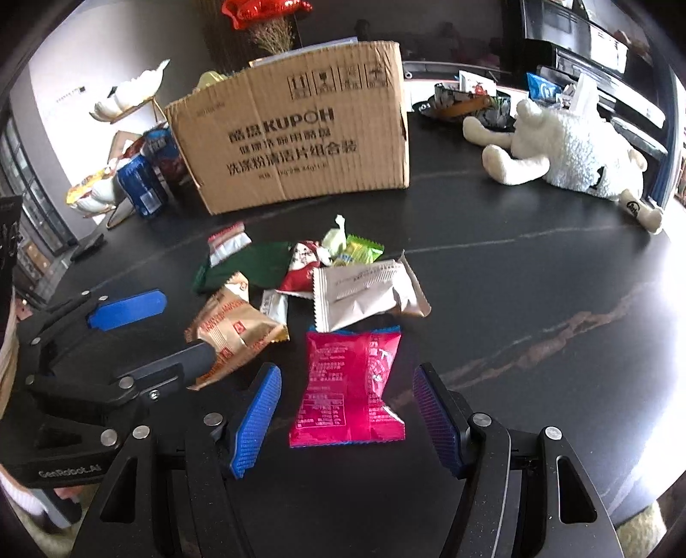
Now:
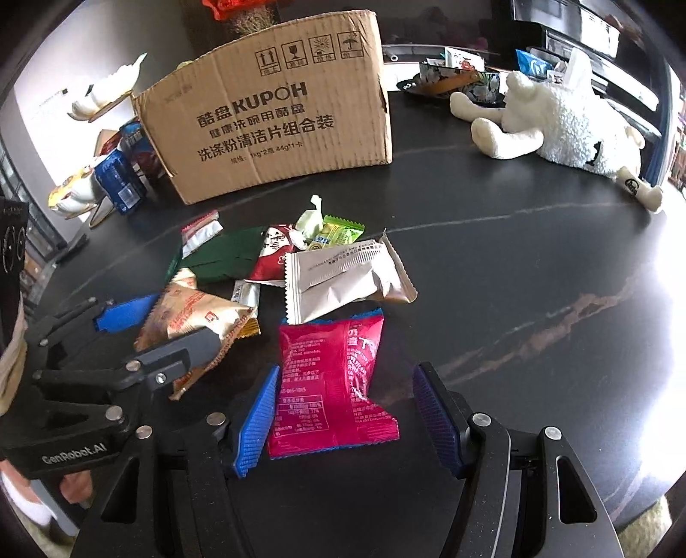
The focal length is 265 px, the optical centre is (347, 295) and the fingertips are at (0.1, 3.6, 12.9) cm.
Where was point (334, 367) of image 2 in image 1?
[356, 371]
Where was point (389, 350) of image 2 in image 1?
[404, 361]
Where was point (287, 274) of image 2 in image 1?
[315, 287]
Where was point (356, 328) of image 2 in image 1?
[377, 340]
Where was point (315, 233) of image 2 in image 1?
[340, 251]
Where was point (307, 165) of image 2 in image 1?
[330, 185]
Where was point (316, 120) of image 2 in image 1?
[341, 144]
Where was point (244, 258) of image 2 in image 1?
[273, 270]
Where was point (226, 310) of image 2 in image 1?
[253, 321]
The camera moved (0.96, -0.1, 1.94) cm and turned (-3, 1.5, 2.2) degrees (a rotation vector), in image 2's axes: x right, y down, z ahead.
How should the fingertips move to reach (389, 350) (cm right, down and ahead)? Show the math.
Match in image 1: (404, 361)
Lens distortion: too large to triangulate
Estimated depth ≈ 13.7 cm
Right of the camera = (x − centre x) × depth ÷ focal length = (389 − 347) × 13.7 ÷ 265 = 2.2 cm
Down from the camera = (y − centre y) × depth ÷ focal length = (350 − 295) × 13.7 ÷ 265 = 2.8 cm
Offset = (right, down, depth) − fingertips = (2.2, 2.8, 13.7) − (0.1, 3.6, 12.9) = (2.1, -0.8, 0.8) cm
Is that point where the fingertips would close? maybe
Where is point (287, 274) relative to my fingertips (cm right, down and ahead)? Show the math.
Match in image 1: (315, 287)
Lens distortion: too large to triangulate
Estimated depth ≈ 15.2 cm
Right of the camera = (x − centre x) × depth ÷ focal length = (287 − 347) × 15.2 ÷ 265 = -3.4 cm
Down from the camera = (y − centre y) × depth ÷ focal length = (274 − 295) × 15.2 ÷ 265 = -1.2 cm
Offset = (right, down, depth) − fingertips = (-3.4, -1.2, 15.2) − (0.1, 3.6, 12.9) = (-3.5, -4.8, 2.3) cm
Is that point where the fingertips would close? no
